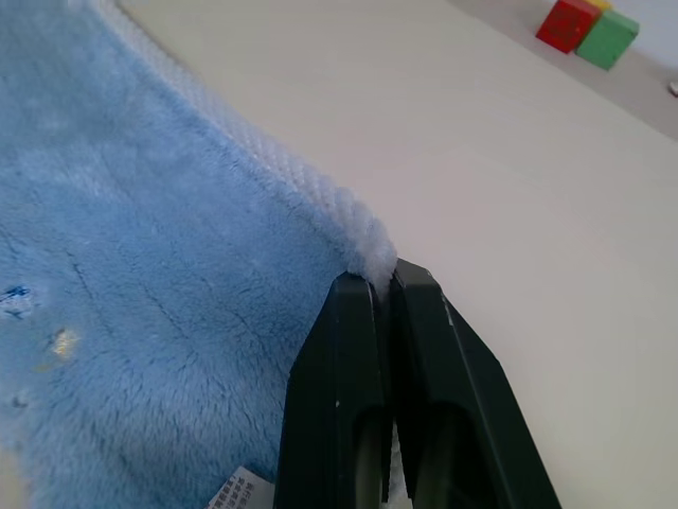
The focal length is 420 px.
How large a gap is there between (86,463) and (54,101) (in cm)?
13.6

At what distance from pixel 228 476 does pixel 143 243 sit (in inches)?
2.59

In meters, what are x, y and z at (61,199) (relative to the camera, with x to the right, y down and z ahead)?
(-0.084, -0.016, 0.126)

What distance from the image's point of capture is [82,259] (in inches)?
4.49

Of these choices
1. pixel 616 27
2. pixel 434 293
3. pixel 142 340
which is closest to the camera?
pixel 434 293

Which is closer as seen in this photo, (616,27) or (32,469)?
(32,469)

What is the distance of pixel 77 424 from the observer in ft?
0.293

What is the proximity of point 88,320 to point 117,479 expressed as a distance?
0.039 metres

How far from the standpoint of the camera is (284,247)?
0.355 ft

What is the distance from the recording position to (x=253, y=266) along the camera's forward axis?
4.25 inches

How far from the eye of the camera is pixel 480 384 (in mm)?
61

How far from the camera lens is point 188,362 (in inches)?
3.85

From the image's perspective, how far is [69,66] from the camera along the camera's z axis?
0.169 m

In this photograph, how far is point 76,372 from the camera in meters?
0.096

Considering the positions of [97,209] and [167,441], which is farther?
[97,209]

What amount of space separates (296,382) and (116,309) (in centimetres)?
6.5

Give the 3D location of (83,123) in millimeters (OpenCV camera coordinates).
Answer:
(-91, -47, 149)

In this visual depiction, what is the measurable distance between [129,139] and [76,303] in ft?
0.202

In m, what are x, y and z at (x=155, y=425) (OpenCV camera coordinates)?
(-0.040, 0.037, 0.090)

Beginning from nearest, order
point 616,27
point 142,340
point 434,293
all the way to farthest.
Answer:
point 434,293 → point 142,340 → point 616,27

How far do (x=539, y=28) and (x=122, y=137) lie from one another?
0.441m

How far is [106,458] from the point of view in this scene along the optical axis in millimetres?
86

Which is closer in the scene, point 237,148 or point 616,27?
point 237,148
